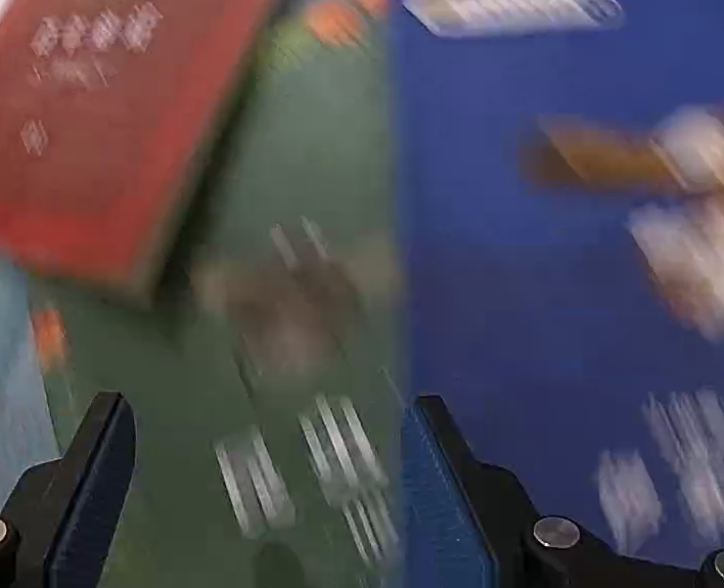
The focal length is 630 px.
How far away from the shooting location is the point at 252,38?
189 millimetres

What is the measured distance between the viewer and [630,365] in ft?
0.45

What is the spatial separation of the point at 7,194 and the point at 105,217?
56mm

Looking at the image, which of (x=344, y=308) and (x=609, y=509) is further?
(x=344, y=308)

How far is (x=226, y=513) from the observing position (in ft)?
0.52

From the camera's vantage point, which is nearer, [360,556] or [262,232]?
[360,556]

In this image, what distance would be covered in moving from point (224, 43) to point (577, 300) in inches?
5.26

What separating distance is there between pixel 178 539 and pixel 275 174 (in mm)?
107

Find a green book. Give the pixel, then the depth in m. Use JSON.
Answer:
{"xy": [297, 425], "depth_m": 0.159}

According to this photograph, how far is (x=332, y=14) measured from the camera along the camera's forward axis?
0.19 m

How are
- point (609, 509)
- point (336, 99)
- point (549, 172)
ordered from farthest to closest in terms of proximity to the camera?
point (336, 99), point (549, 172), point (609, 509)

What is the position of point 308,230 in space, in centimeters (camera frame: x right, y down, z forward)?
(-1.5, -1.7, 17.1)

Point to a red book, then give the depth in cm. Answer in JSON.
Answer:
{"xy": [133, 65], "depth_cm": 20.0}

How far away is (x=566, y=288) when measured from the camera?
14.6cm

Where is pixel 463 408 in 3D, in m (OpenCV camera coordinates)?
(0.024, 0.027, 0.145)

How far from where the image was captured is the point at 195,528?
15.8 cm

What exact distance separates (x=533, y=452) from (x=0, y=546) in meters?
0.11

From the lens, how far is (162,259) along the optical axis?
0.583 feet

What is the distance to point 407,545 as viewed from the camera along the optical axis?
0.473 ft

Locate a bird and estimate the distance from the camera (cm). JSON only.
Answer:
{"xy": [645, 240], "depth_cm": 14.4}
